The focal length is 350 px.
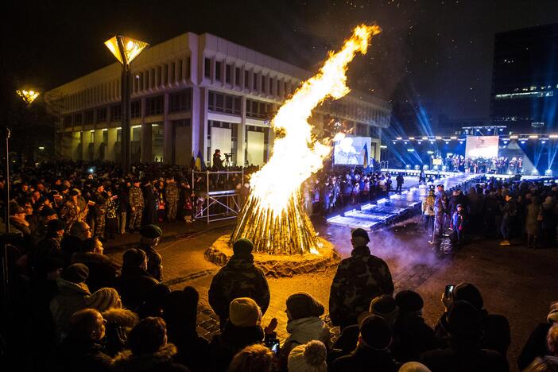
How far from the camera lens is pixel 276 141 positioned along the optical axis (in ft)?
32.1

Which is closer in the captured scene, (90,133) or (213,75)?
(213,75)

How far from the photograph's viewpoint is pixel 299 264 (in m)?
8.32

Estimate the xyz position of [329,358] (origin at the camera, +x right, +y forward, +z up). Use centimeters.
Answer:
(44, 303, -151)

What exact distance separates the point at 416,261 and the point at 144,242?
25.1 ft

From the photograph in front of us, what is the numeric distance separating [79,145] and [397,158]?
54.3 metres

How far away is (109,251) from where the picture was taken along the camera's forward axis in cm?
1002

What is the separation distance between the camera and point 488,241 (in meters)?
12.7

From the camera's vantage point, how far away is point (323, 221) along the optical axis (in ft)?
52.1

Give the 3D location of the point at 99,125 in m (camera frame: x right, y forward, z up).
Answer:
(-25.30, 48.88, 8.47)

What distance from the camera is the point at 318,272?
8.46 meters

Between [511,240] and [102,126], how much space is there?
49802 mm

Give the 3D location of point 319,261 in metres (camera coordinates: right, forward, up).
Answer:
(1.00, 8.64, -1.87)

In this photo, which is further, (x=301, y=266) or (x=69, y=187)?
(x=69, y=187)

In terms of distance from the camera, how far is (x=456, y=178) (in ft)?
95.1

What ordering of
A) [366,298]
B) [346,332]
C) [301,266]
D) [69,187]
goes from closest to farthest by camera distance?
1. [346,332]
2. [366,298]
3. [301,266]
4. [69,187]

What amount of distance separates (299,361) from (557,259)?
1141 cm

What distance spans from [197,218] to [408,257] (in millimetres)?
8935

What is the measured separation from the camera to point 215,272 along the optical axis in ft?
27.3

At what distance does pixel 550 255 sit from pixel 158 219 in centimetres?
1401

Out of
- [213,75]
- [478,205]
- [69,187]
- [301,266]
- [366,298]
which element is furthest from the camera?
[213,75]

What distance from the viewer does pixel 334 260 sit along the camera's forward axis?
9102 mm

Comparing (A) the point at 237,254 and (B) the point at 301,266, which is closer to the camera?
(A) the point at 237,254
